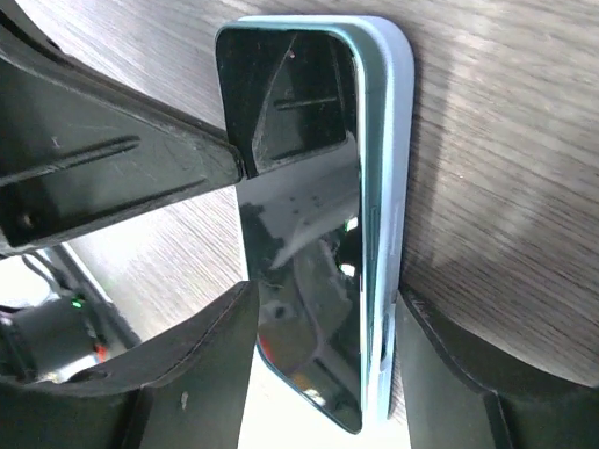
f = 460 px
Q: pointing line of jaws within 1 inch of the phone located at (316, 88)
A: No
Q: What is the depth value of the phone located at (316, 88)? Answer in a sentence.
A: It's 5 inches away.
